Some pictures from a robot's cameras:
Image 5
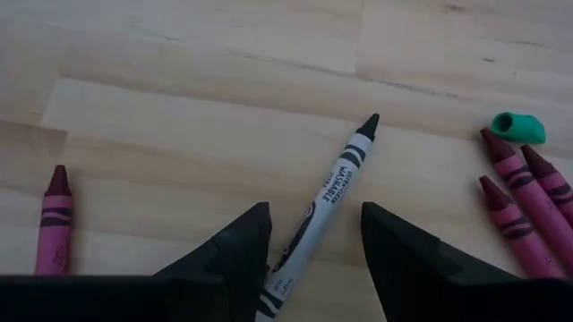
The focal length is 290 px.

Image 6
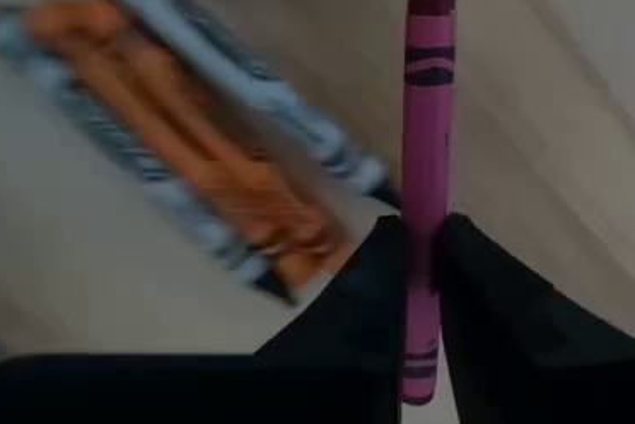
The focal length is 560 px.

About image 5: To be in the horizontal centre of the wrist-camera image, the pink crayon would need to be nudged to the right.
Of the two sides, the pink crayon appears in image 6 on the right.
